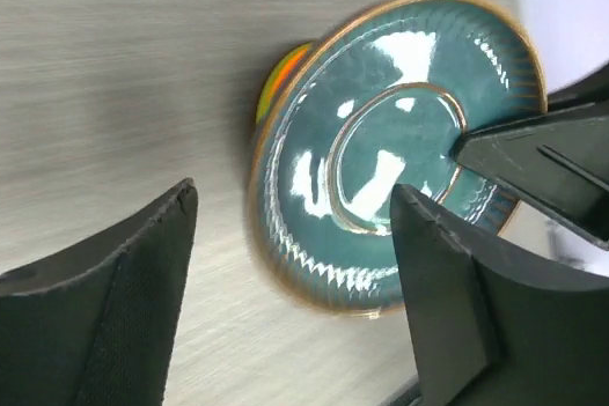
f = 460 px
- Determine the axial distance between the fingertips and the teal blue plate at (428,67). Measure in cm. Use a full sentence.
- Projected onto the approach axis, the distance from the fingertips to the teal blue plate at (428,67) comes to 5.6 cm.
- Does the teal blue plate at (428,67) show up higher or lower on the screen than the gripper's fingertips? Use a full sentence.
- The teal blue plate at (428,67) is higher in the shot.
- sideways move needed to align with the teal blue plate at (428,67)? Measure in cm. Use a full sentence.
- Measured sideways from the fingers, the position of the teal blue plate at (428,67) is 5.2 cm to the right.
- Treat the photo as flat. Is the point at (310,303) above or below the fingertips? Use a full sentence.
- The point at (310,303) appears below the fingertips in the photo.
